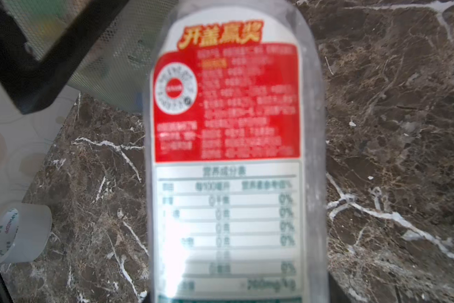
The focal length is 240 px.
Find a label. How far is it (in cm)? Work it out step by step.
Location: (229, 210)
Opposite edges: (153, 183), (303, 181)
Apparent size = √((303 - 153)² + (183 - 181)²) = 150 px
Actual size ≈ 4.0 cm
Distance = focal length · actual size / apparent size = 240 · 4.0 / 150 = 6.4 cm
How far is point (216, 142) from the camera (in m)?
0.062
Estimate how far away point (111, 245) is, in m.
0.357
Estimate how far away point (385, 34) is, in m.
0.270
